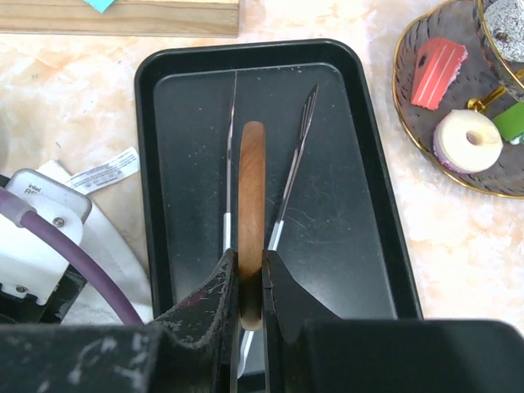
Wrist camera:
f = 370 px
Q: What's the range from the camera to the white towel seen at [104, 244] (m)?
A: roughly 0.343 m
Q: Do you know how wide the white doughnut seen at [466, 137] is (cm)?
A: roughly 6.8 cm
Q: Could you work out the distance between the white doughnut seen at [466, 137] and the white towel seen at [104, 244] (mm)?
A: roughly 384 mm
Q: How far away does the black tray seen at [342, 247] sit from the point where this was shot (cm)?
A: roughly 37.0 cm
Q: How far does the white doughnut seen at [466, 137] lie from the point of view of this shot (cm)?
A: roughly 38.5 cm
